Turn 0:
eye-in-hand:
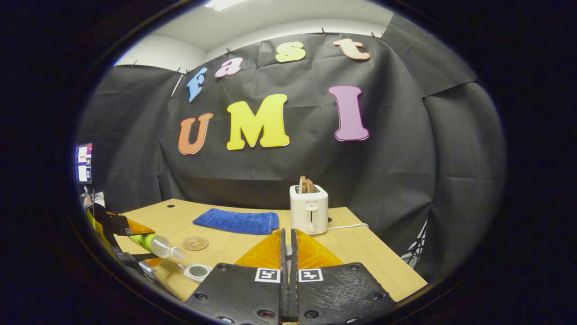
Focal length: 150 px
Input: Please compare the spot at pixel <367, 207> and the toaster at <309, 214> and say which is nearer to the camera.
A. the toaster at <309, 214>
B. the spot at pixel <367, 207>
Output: A
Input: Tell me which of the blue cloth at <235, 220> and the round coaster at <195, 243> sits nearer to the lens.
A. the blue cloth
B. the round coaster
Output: B
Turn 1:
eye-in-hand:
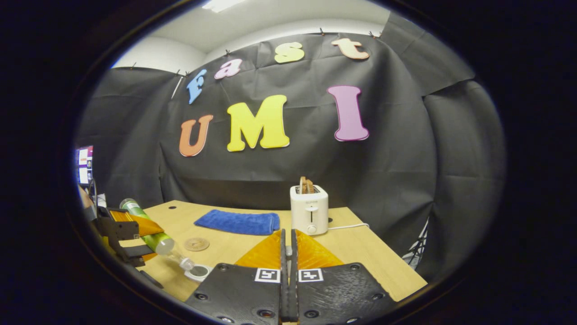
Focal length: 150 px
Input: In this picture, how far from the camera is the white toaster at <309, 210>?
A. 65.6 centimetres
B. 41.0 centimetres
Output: B
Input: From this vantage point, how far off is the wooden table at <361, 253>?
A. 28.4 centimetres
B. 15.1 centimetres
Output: A
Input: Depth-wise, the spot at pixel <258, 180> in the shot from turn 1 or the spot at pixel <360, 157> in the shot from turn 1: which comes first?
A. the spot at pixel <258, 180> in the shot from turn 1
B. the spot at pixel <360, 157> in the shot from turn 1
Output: B
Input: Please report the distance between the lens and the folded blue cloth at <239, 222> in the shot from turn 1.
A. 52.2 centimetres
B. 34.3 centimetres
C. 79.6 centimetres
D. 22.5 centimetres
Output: A
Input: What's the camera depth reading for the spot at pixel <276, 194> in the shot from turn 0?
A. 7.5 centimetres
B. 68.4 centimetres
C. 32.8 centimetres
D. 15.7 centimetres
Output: B
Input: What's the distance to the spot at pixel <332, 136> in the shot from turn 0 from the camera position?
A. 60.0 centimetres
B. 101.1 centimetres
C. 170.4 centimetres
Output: A
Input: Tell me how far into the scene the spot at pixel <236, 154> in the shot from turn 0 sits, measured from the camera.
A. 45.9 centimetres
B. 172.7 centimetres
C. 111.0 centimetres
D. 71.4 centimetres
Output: D
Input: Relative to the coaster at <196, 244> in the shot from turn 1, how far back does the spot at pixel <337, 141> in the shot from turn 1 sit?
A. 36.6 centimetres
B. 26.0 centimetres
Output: B
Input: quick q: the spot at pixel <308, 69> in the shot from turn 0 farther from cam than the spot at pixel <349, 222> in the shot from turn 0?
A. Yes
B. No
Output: A
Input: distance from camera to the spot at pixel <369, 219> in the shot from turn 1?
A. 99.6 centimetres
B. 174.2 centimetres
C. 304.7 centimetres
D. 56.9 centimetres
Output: D
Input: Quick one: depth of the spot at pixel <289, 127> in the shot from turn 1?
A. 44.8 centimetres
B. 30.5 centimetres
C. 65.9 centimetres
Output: C
